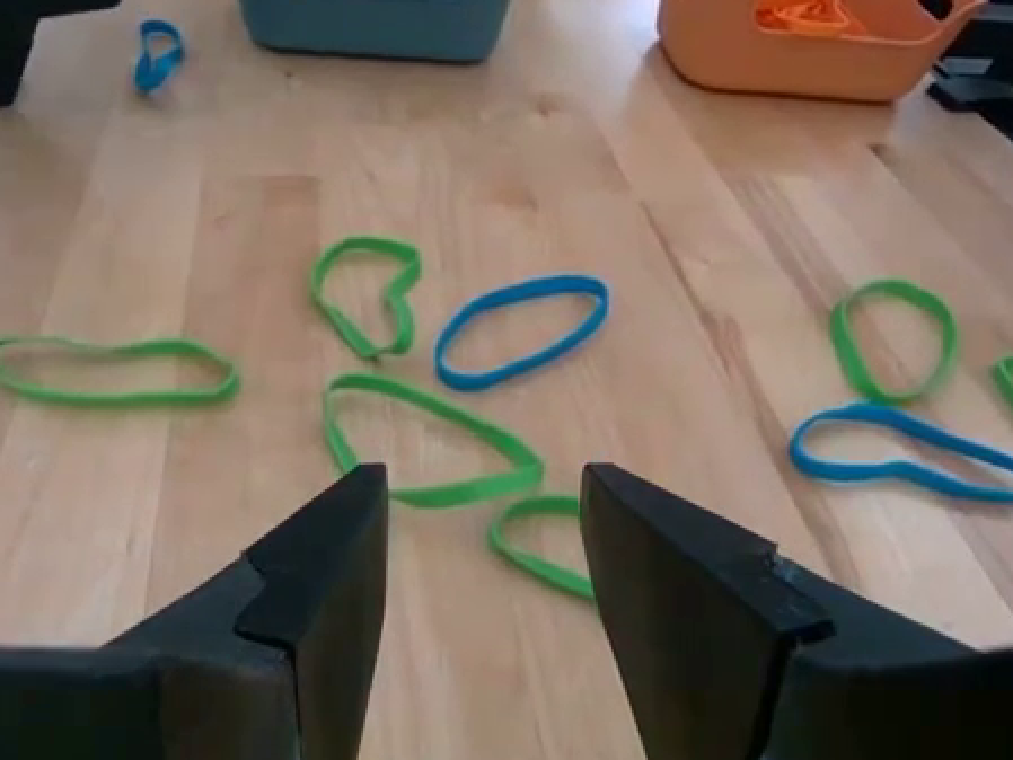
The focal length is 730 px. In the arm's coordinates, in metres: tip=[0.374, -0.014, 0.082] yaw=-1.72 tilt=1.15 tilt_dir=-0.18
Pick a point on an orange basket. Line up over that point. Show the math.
Orange basket: pixel (833, 32)
Going straight down, the gripper lands at: (437, 726)
Offset right in the picture ≈ 0.200 m
Offset up in the picture ≈ 0.319 m
Picture right, in the arm's axes = (cos(yaw), sin(yaw)) = (cos(-1.72), sin(-1.72)) = (-0.149, -0.989)
Picture up, in the arm's axes = (-sin(yaw), cos(yaw)) = (0.989, -0.149)
Move = offset right × picture right + offset up × picture up = 0.200 × (-0.149, -0.989) + 0.319 × (0.989, -0.149) = (0.286, -0.245) m
Target = tip + move = (0.374, -0.014) + (0.286, -0.245) = (0.660, -0.259) m
Length of the move = √(0.286² + (-0.245)²) = 0.377 m
Lined up before moving (within 0.02 m)? 0.377 ≥ 0.02, so no
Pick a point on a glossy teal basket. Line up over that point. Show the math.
Glossy teal basket: pixel (312, 12)
Going straight down, the gripper lands at: (437, 726)
Offset right in the picture ≈ -0.063 m
Offset up in the picture ≈ 0.325 m
Picture right, in the arm's axes = (cos(yaw), sin(yaw)) = (cos(-1.72), sin(-1.72)) = (-0.149, -0.989)
Picture up, in the arm's axes = (-sin(yaw), cos(yaw)) = (0.989, -0.149)
Move = offset right × picture right + offset up × picture up = -0.063 × (-0.149, -0.989) + 0.325 × (0.989, -0.149) = (0.331, 0.014) m
Target = tip + move = (0.374, -0.014) + (0.331, 0.014) = (0.705, 0.000) m
Length of the move = √(0.331² + 0.014²) = 0.331 m
Lined up before moving (within 0.02 m)? 0.331 ≥ 0.02, so no
